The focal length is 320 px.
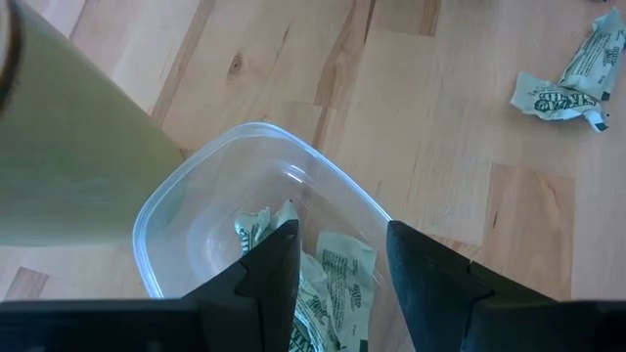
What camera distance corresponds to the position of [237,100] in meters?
0.211

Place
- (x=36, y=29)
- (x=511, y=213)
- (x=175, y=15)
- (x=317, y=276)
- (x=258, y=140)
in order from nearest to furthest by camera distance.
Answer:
(x=36, y=29), (x=317, y=276), (x=511, y=213), (x=258, y=140), (x=175, y=15)

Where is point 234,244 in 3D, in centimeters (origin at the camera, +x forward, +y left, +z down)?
(18.2, 4.7, 3.8)

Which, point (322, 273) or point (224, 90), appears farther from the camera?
point (224, 90)

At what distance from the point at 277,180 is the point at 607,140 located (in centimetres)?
18.7

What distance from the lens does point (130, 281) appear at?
18.7 cm

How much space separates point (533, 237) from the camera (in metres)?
0.165

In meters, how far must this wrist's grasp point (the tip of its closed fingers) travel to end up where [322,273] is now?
0.044

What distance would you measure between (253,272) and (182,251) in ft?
0.441

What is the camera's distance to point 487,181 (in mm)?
176

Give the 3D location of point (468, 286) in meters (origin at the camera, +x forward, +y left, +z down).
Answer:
(0.062, -0.030, 0.021)

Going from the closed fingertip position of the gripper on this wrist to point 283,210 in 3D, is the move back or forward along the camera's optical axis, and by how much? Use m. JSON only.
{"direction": "forward", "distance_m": 0.058}

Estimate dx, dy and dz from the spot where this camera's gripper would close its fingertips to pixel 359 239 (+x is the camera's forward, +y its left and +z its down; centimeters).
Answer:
(6.6, -1.4, 1.4)

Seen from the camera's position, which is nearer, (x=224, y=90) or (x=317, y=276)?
(x=317, y=276)

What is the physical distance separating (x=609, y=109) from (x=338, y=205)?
0.538ft

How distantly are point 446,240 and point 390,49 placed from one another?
0.412 ft

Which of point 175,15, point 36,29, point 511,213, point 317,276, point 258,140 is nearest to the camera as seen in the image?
point 36,29

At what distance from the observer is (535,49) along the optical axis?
0.195 meters

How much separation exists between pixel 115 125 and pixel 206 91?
0.300ft

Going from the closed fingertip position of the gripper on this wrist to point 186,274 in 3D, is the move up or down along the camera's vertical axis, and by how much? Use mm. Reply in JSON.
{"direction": "down", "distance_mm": 35}

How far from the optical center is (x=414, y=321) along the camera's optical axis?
0.274 feet

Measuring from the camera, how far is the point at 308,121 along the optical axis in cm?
20.0

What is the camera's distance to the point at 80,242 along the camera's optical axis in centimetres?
14.8

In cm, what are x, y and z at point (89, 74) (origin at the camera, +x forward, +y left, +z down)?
(12.3, 8.9, -4.1)

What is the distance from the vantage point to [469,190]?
0.176 metres

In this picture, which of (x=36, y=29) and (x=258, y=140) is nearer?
(x=36, y=29)
